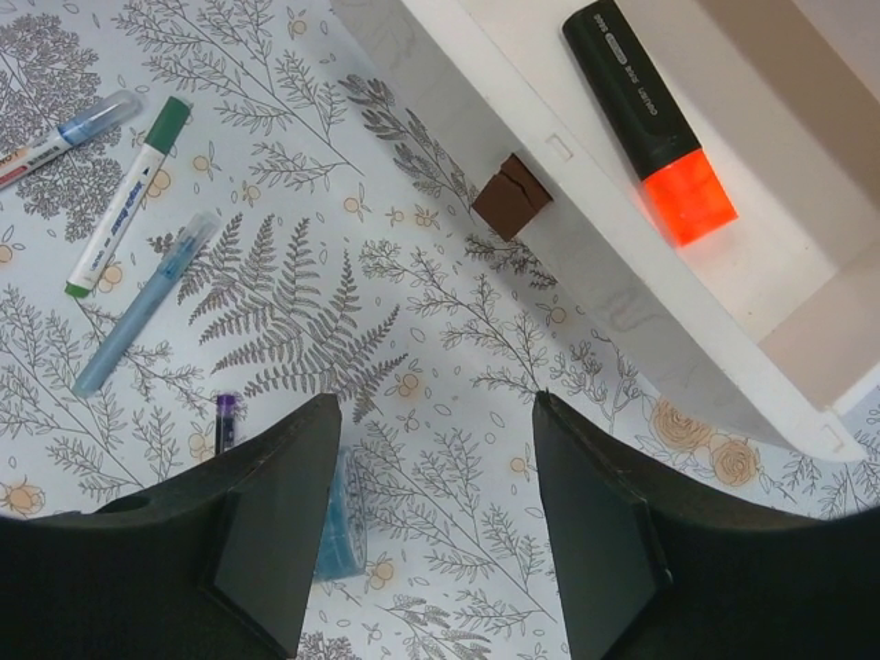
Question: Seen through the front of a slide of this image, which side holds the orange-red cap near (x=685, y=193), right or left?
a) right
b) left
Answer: a

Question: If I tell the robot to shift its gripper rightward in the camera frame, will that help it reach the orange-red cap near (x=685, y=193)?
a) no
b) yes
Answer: b

